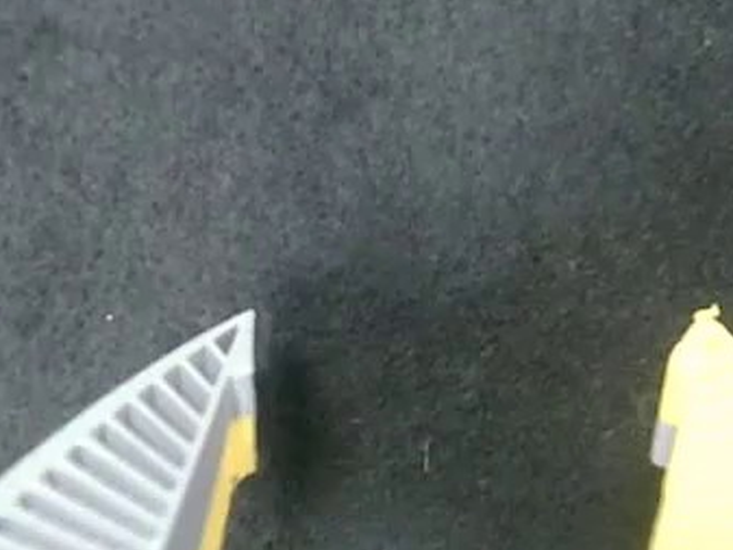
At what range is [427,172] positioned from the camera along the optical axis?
0.13 meters

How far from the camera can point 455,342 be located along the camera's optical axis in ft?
0.45

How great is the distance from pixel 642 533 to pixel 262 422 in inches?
2.19

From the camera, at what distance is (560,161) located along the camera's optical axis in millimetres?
136

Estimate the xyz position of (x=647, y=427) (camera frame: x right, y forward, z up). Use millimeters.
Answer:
(39, 142, -21)

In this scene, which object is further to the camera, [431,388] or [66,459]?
[431,388]

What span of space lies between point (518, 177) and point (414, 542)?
5.2 cm

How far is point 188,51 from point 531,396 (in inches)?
2.62

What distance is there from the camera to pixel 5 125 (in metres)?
0.13

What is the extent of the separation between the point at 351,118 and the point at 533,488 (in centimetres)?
5.7

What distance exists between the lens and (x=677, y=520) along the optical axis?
0.09 metres

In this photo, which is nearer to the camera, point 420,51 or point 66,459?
point 66,459

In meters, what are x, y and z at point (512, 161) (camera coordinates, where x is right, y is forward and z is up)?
(0.020, 0.135, 0.015)

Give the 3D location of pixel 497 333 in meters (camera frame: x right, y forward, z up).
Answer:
(0.018, 0.138, -0.008)

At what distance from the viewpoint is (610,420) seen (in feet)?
0.47

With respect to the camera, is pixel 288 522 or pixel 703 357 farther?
pixel 288 522

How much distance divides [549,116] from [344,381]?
0.150ft

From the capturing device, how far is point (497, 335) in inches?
5.44

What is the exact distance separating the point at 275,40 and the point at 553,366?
5.9 cm

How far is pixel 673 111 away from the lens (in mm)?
137

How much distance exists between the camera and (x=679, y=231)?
13.9 cm
